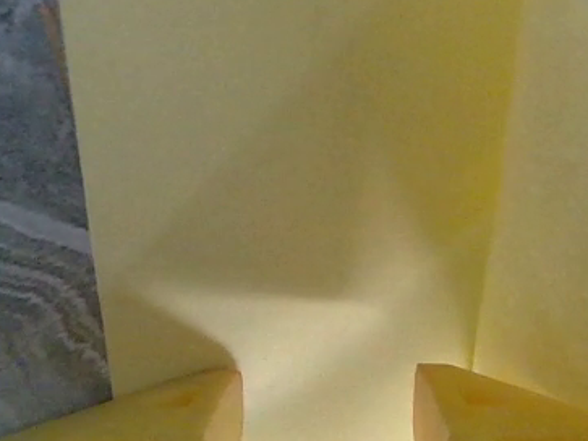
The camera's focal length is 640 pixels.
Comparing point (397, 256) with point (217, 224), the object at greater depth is point (397, 256).
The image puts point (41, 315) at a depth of 6.9 centimetres.
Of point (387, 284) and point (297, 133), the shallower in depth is point (297, 133).
